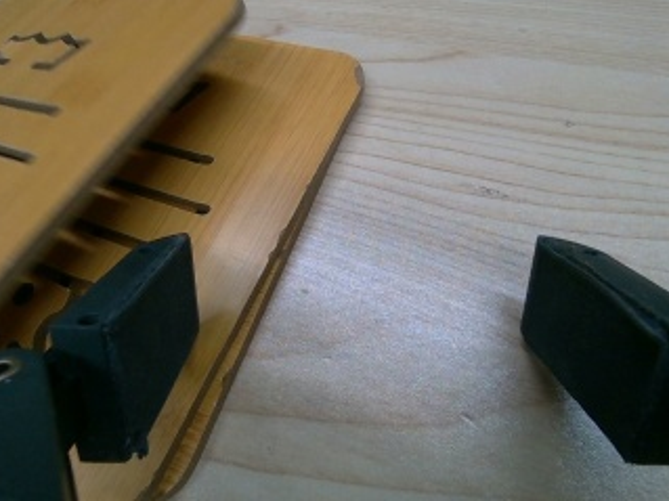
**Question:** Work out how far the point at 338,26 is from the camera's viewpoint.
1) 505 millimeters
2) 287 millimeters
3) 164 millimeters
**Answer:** 3) 164 millimeters

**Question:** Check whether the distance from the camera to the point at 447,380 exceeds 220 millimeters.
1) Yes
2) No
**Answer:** 2) No

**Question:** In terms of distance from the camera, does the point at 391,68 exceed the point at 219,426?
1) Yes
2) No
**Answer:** 1) Yes

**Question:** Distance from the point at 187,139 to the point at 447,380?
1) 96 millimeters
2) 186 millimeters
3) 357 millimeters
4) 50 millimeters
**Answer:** 1) 96 millimeters

